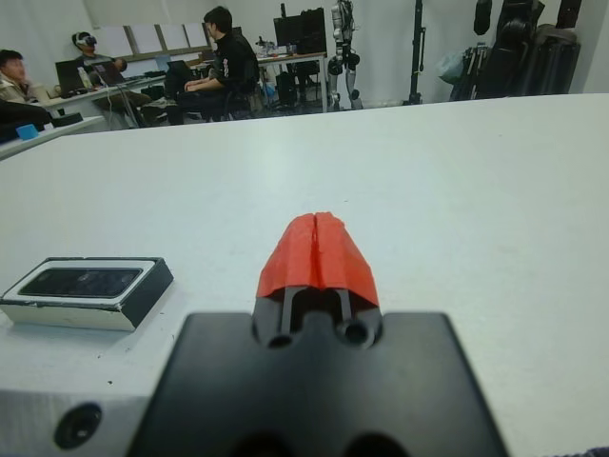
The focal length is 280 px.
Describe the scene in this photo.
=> A dark gripper with red-orange fingertips points out over a large white table, with a small flat box lying on the left. In the background, people sit at desks with laptops and monitors. Robotic equipment and black bags or cases stand near the back wall.
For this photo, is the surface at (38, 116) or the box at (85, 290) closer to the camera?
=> The box at (85, 290).
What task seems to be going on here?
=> Possibly getting ready to pick up the small box
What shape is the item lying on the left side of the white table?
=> A flat rectangular block
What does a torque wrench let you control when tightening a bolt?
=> How much torque is applied
